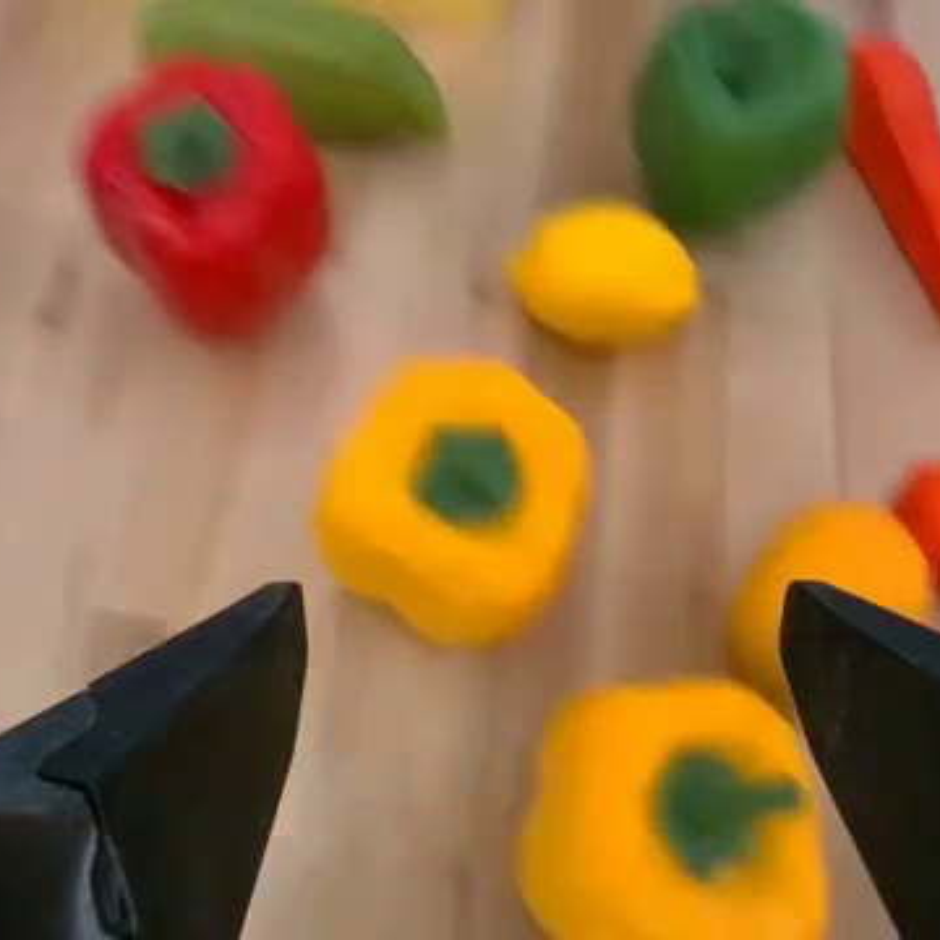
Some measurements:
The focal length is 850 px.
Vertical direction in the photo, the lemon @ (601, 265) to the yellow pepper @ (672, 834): down.
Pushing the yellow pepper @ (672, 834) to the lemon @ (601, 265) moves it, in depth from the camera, farther
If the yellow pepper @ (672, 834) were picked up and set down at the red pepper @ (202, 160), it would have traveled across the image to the left.
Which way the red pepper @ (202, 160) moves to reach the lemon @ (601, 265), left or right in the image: right.
